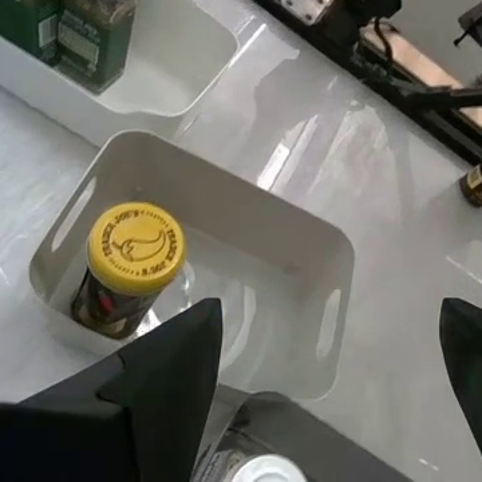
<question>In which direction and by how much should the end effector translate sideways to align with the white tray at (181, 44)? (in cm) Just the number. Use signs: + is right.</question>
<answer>-12.0</answer>
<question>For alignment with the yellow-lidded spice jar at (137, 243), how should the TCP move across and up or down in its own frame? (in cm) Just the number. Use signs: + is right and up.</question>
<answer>[-9.4, -2.1]</answer>
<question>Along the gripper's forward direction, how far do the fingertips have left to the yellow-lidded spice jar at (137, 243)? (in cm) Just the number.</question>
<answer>11.6</answer>
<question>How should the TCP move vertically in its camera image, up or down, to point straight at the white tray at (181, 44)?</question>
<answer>up</answer>
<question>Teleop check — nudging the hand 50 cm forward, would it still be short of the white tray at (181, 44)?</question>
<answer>no</answer>
